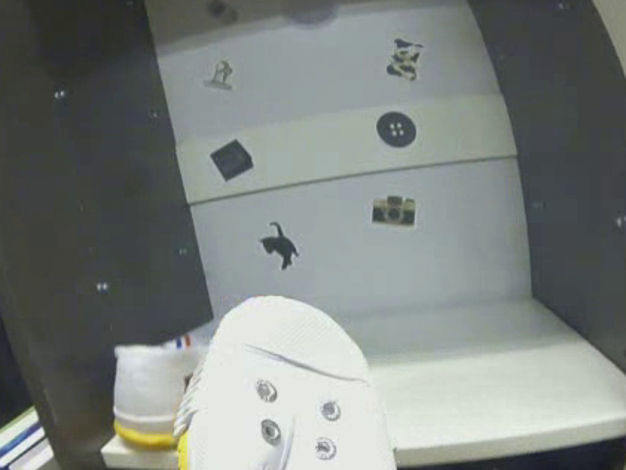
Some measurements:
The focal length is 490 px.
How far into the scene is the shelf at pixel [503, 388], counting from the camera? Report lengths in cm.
Looks like 28 cm.
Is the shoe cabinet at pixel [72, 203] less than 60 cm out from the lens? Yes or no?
yes
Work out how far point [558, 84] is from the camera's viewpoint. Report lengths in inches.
Point [558, 84] sits about 12 in away.
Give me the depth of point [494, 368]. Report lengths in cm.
The camera is 31 cm from point [494, 368].
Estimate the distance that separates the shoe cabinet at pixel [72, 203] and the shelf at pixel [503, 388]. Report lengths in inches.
My estimate is 12 in.
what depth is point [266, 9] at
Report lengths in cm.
About 48 cm from the camera.
